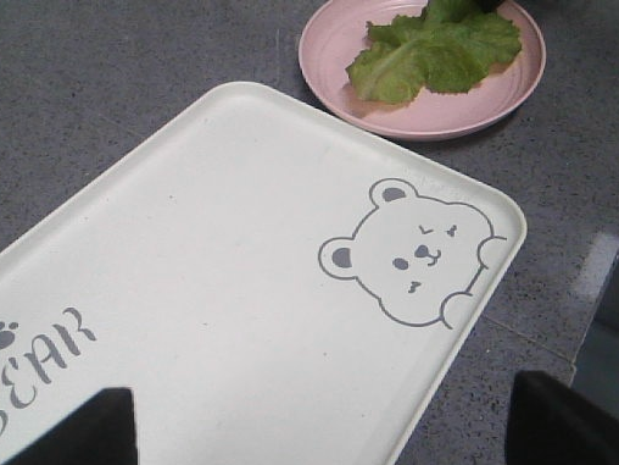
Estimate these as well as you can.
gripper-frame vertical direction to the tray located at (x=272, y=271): down
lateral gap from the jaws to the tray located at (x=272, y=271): left by 26 mm
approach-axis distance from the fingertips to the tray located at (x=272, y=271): 259 mm
